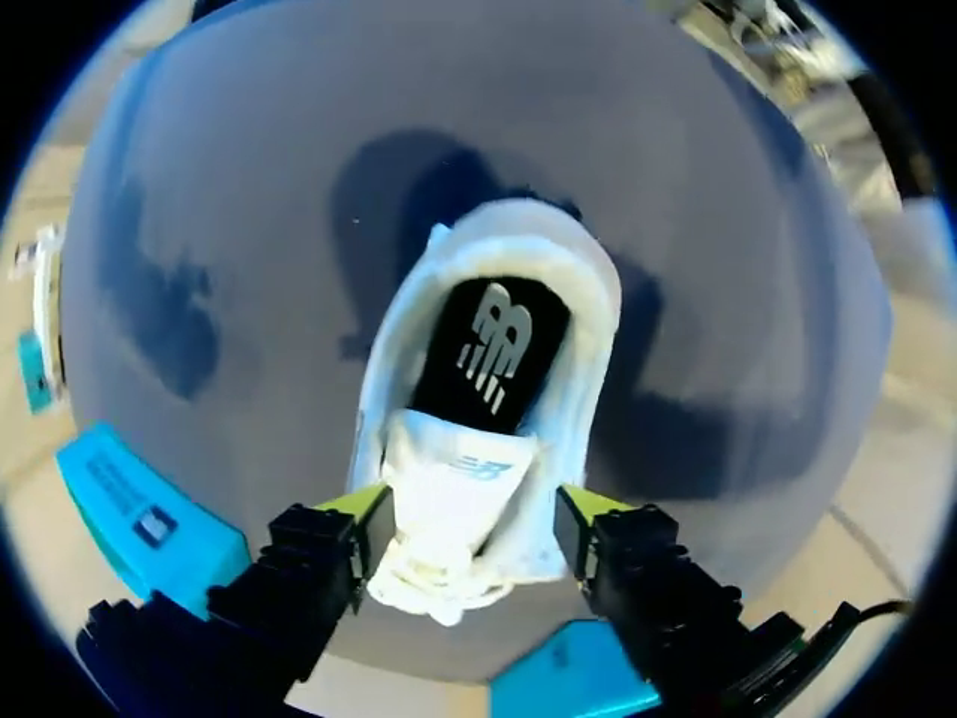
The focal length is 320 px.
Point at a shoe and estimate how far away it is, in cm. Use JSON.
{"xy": [483, 382], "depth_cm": 15.6}
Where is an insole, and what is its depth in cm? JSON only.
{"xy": [503, 325], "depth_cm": 14.7}
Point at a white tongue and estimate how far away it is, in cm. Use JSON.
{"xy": [486, 467], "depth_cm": 12.3}
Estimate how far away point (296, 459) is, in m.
0.22
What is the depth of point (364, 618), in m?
0.29
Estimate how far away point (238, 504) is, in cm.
24.1
